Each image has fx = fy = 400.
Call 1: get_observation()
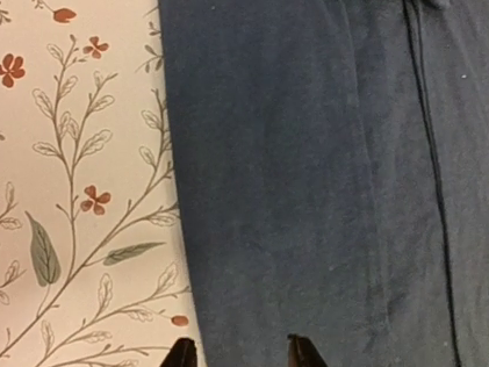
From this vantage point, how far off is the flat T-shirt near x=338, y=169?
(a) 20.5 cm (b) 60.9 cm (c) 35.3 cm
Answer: (a) 20.5 cm
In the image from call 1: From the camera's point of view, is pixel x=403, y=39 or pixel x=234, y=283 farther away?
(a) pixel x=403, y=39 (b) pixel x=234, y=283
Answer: (a) pixel x=403, y=39
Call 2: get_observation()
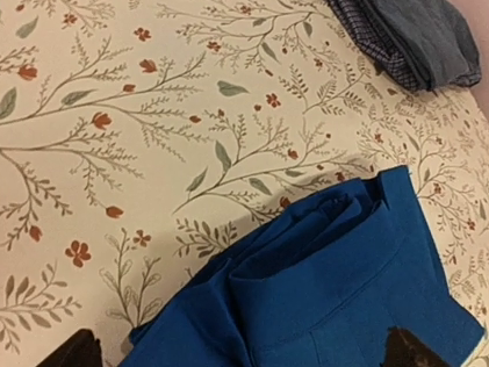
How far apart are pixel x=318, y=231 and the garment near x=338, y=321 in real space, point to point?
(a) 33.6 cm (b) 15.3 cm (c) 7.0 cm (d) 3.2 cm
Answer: (c) 7.0 cm
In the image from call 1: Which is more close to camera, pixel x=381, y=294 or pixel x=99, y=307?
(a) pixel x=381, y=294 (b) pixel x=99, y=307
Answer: (b) pixel x=99, y=307
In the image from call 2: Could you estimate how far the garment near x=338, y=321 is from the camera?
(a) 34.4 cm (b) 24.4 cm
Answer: (b) 24.4 cm
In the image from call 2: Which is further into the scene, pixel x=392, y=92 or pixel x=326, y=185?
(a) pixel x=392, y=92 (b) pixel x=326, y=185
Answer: (a) pixel x=392, y=92
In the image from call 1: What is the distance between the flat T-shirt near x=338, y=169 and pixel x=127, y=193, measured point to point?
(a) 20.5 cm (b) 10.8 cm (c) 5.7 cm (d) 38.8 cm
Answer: (b) 10.8 cm
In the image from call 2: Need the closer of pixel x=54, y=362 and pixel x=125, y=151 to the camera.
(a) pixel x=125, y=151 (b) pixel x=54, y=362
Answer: (b) pixel x=54, y=362
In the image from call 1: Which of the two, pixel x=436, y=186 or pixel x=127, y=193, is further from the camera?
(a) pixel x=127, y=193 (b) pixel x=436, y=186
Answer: (b) pixel x=436, y=186
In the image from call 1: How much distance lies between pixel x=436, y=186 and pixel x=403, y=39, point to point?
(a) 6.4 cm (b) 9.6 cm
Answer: (b) 9.6 cm
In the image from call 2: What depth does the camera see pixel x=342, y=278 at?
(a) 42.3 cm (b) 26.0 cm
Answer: (b) 26.0 cm
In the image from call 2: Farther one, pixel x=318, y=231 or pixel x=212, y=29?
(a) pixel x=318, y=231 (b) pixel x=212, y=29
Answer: (b) pixel x=212, y=29
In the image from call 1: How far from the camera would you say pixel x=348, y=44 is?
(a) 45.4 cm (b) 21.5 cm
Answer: (b) 21.5 cm
